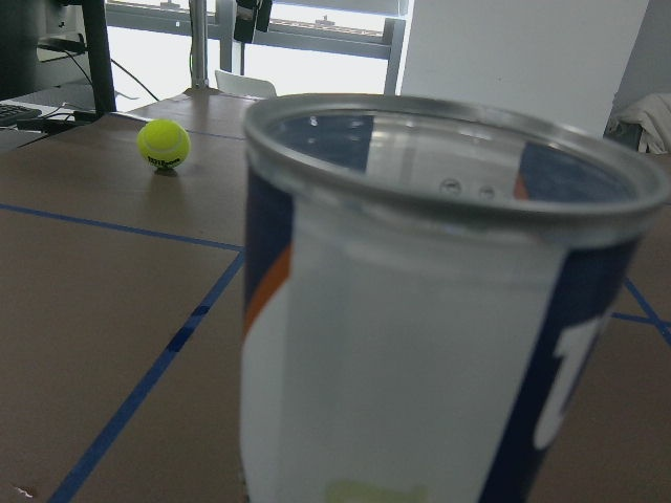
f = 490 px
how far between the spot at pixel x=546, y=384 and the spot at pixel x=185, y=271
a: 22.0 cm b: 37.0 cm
b: 37.0 cm

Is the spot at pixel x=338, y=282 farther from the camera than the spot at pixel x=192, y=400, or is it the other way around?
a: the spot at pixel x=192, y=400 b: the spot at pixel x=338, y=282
a: the spot at pixel x=192, y=400

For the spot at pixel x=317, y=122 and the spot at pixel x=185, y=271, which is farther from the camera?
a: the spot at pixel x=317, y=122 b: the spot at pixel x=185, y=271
b: the spot at pixel x=185, y=271

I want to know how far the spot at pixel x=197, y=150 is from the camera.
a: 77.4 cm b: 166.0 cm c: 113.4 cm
a: 77.4 cm

